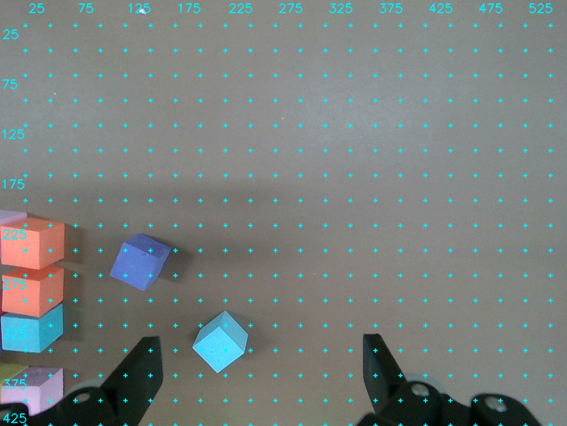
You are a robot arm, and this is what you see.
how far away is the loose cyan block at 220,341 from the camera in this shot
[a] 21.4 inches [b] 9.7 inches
a
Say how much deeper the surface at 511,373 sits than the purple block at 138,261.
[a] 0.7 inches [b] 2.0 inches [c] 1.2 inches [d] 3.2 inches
d
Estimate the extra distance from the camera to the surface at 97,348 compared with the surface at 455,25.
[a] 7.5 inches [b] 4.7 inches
b
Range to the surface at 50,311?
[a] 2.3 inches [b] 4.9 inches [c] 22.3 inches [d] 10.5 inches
c
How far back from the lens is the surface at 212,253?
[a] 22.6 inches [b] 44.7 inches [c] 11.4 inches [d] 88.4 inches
a
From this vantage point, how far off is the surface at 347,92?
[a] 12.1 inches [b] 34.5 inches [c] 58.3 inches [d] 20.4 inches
d
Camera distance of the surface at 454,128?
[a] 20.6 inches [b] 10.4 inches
a
